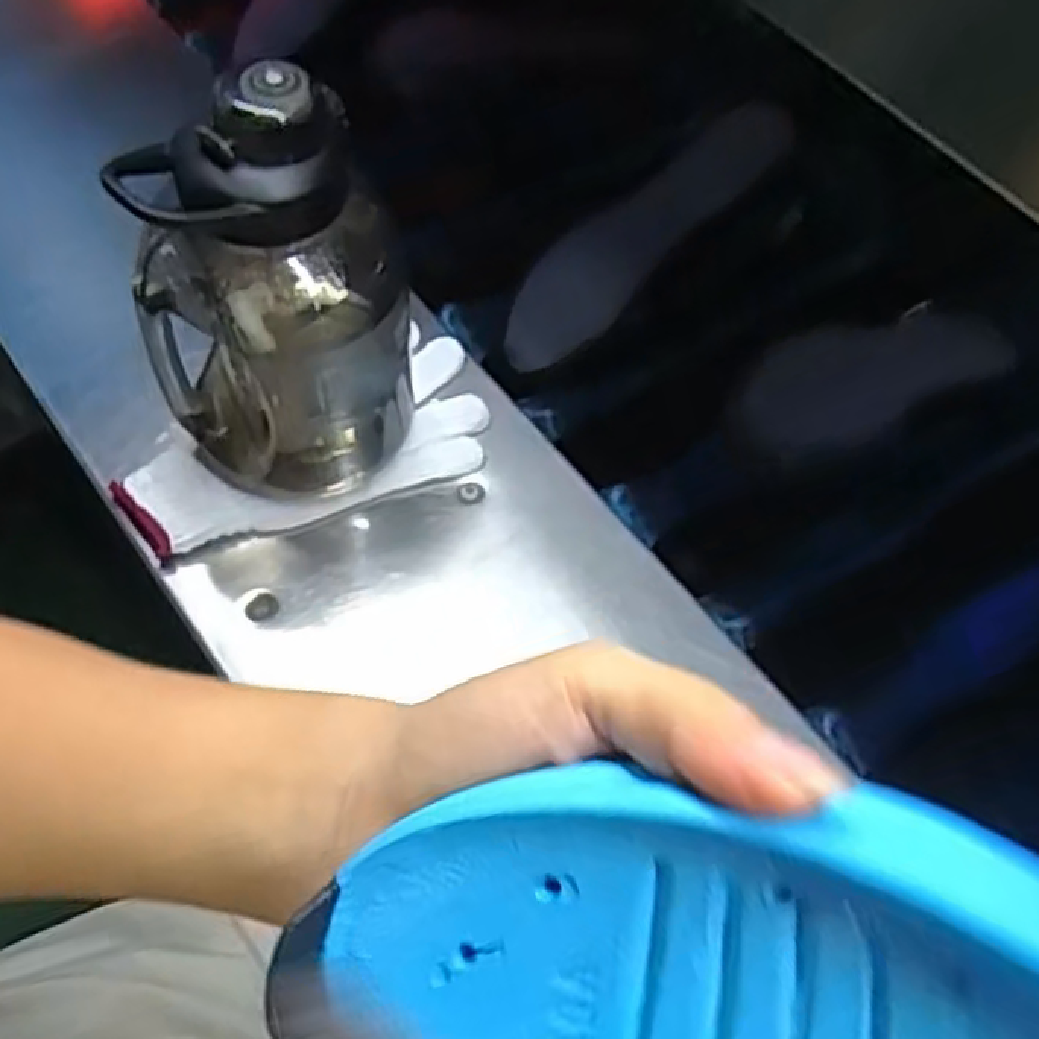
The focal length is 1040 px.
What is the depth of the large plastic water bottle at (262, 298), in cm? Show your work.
Opposite edges: (222, 76), (356, 482)
Real size ≈ 22.2 cm
Size in the image = √((356 − 222)² + (482 − 76)²) = 428 px
Depth = focal length × real size ÷ size in the image = 1040 × 22.2 ÷ 428 = 53.9 cm
